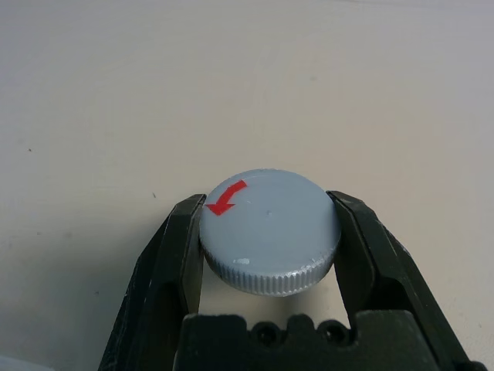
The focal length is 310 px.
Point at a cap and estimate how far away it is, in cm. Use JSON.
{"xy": [270, 229], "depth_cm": 10.5}
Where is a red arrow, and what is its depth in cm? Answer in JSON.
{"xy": [225, 199], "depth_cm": 11.4}
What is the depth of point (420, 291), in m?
0.07
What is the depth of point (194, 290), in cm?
9.1
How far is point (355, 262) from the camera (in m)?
0.09
